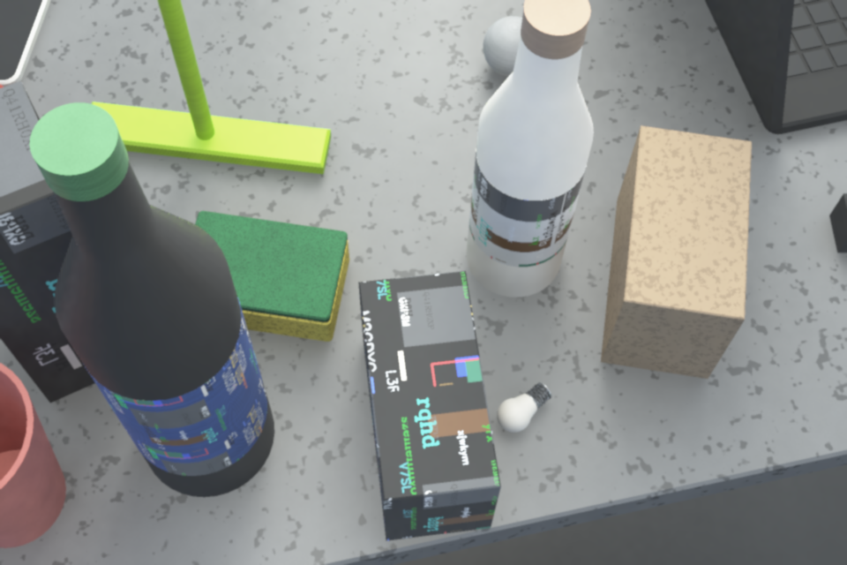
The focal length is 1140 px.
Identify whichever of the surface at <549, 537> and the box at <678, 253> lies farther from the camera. The surface at <549, 537>.
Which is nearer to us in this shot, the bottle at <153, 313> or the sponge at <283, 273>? The bottle.
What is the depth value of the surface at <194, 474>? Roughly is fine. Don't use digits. Sixty centimetres.
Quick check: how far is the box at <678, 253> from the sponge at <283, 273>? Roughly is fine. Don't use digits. Twenty-three centimetres.
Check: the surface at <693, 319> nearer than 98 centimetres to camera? Yep.
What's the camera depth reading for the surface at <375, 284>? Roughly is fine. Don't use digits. Sixty-two centimetres.
